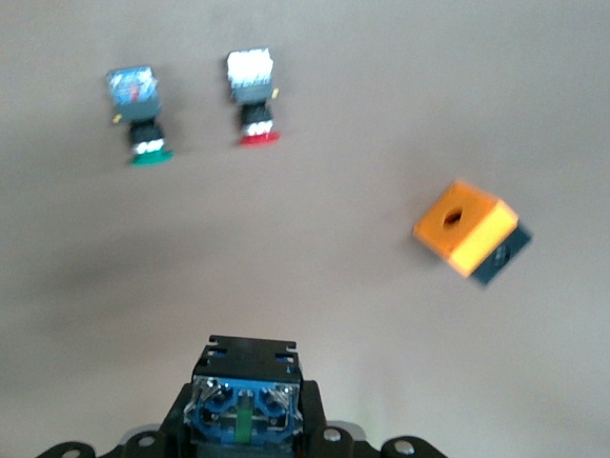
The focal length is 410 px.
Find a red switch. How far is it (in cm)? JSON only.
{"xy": [249, 94], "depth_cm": 34.6}
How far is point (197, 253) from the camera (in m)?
0.430
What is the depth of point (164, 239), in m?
0.416
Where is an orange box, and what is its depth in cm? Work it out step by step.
Location: (464, 225)
Endpoints: (437, 199), (507, 262)
Span in pixels = √((507 - 437)² + (262 - 199)²) = 94 px
Actual span ≈ 9.7 cm
Distance = focal length × actual span / span in pixels = 410 × 9.7 / 94 = 42.3 cm
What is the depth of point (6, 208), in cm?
37.5
